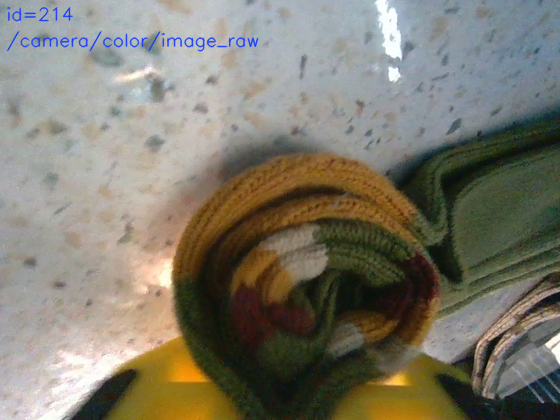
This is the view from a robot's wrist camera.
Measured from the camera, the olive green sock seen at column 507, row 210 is 95 mm away.
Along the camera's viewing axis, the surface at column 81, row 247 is 65 mm out.
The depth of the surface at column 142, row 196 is 63 mm.
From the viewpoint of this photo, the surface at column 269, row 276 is 63 mm away.
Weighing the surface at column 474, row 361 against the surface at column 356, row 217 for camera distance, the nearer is the surface at column 356, row 217.
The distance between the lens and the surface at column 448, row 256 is 94 mm.
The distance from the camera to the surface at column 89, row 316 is 79 mm.
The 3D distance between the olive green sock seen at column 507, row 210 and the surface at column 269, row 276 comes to 74 mm.
